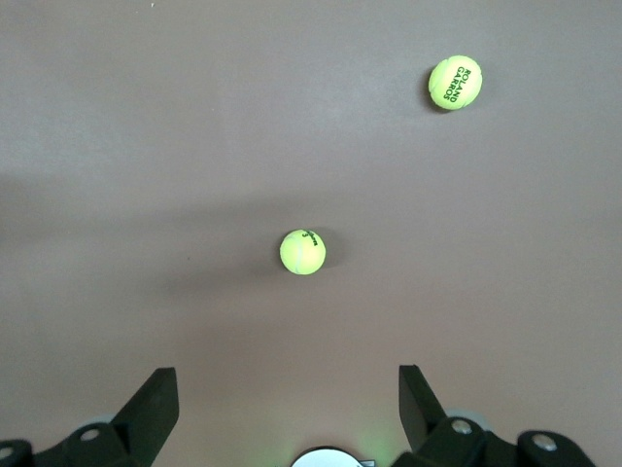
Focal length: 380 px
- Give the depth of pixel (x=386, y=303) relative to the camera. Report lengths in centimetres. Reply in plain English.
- Pixel (x=386, y=303) is at a depth of 62.8 centimetres.
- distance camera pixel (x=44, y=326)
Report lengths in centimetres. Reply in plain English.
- From where the picture was taken, pixel (x=44, y=326) is about 64.0 centimetres away.
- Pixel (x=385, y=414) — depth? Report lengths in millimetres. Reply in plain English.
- Seen from the camera, pixel (x=385, y=414) lies at a depth of 682 millimetres.
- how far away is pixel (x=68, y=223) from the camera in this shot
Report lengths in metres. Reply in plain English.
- The range from the camera to pixel (x=68, y=223) is 0.596 metres.
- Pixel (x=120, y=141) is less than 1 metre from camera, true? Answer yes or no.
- yes
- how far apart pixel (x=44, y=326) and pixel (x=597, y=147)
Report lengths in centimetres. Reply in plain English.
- The distance of pixel (x=44, y=326) from pixel (x=597, y=147) is about 94.2 centimetres.
